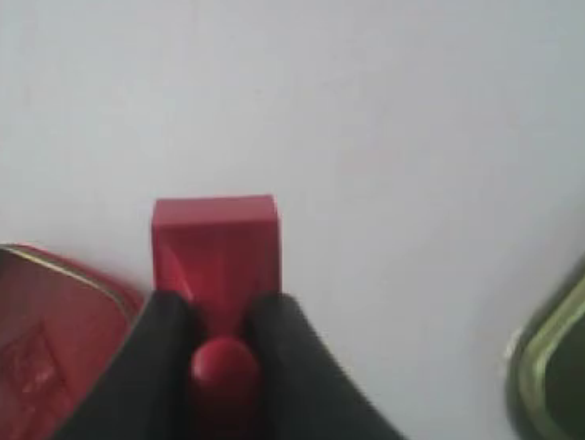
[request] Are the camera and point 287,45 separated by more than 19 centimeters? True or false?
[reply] true
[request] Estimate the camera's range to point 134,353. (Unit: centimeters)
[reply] The camera is 10.1 centimeters from point 134,353.
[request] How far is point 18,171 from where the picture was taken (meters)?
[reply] It's roughly 0.288 meters from the lens.
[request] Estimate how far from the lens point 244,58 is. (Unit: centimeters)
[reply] About 27.1 centimeters from the camera.
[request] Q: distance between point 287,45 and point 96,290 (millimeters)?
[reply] The distance is about 106 millimeters.
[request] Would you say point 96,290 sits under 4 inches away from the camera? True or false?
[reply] false
